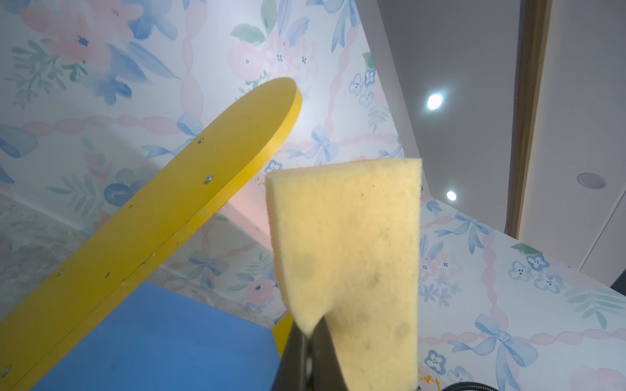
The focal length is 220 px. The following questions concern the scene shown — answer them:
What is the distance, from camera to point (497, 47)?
1337 millimetres

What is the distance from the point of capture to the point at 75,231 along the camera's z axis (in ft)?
1.758

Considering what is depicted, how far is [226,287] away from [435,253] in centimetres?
85.1

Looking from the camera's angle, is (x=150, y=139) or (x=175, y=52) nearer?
(x=175, y=52)

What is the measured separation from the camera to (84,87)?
0.460 meters

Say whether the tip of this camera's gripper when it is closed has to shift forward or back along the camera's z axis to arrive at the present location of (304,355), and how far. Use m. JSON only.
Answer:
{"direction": "back", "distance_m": 0.024}

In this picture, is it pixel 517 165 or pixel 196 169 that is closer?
pixel 196 169

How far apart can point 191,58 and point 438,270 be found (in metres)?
1.026

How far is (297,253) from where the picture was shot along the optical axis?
0.079 metres

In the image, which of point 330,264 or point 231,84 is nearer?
point 330,264

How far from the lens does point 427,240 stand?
0.939m

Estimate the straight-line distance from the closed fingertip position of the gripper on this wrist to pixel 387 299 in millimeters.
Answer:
37

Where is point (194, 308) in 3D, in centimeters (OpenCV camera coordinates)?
(-24.1, 21.4, 46.4)

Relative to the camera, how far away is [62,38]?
0.420 meters

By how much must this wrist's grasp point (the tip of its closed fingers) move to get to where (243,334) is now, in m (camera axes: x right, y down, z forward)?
(-0.157, 0.256, 0.442)

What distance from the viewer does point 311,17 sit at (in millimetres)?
604

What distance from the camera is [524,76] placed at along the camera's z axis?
1.334m

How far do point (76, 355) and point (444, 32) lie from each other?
2145mm

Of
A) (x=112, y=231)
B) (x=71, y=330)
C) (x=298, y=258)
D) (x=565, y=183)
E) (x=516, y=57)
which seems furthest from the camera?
(x=565, y=183)

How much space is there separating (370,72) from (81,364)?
91.3cm

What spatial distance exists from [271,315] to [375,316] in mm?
1085

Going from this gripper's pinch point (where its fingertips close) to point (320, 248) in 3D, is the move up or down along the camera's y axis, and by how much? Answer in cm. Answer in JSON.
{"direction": "up", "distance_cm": 3.4}

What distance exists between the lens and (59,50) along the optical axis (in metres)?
0.424

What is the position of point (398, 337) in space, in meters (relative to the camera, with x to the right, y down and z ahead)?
(0.042, 0.059, 0.101)

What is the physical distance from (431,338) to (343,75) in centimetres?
88.1

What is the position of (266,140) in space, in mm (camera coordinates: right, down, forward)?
(-38, -51, 199)

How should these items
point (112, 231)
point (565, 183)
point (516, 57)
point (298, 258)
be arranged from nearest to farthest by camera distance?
1. point (298, 258)
2. point (112, 231)
3. point (516, 57)
4. point (565, 183)
